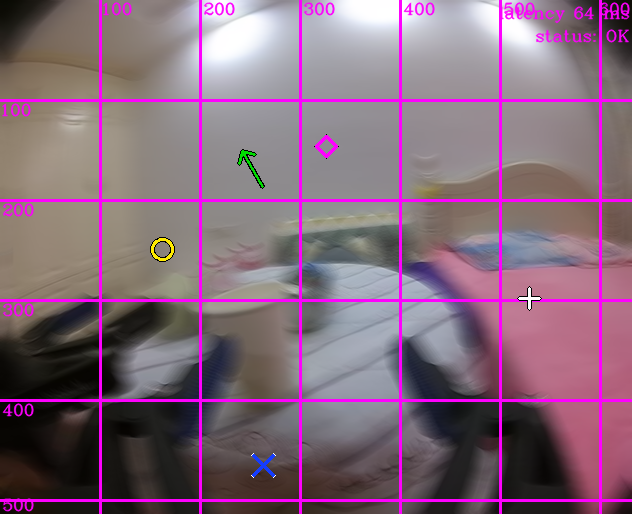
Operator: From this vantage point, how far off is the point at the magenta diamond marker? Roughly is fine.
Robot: It's roughly 1.3 m from the lens.
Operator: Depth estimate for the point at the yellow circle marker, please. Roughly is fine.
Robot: About 1.7 m.
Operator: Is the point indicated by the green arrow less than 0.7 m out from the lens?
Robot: No
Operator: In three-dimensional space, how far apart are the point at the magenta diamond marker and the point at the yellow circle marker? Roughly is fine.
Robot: My estimate is 1.4 m.
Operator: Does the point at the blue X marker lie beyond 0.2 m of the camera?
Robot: No
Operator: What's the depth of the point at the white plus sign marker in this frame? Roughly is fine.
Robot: 0.5 m, roughly.
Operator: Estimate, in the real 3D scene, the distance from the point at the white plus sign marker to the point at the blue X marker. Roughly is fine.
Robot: roughly 0.8 m
